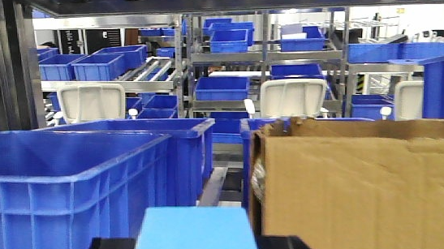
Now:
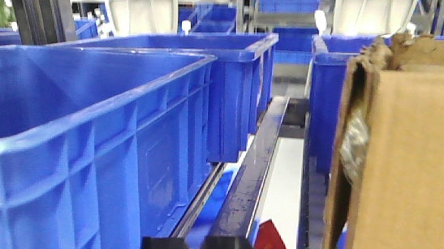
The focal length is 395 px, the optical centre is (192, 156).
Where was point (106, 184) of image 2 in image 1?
[111, 212]
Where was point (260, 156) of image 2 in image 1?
hidden
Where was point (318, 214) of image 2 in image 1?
hidden
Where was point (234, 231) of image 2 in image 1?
out of view
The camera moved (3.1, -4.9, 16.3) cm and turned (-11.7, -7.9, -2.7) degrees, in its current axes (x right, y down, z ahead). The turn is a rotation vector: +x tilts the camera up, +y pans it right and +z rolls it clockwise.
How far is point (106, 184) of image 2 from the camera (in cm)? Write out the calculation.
Same point in image 1: (111, 212)
Lens distortion: small
Corrected for the turn = (111, 212) rotated by (11.7, 7.9, 2.7) degrees = (166, 128)
Parallax in x = 166 − 106 = 60 px
Pixels from centre = 166 − 192 = -26 px
Depth = (focal length × move right − pixels from centre × move ahead) / parallax = (395 × 3.1 − (-26) × 16.3) / 60 = (1224.5 − (-423.8)) / 60 = 1648.3 / 60 = 27.5 cm
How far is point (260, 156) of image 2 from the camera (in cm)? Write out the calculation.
Same point in image 1: hidden, so can't triangulate
Depth ≈ 58.0 cm
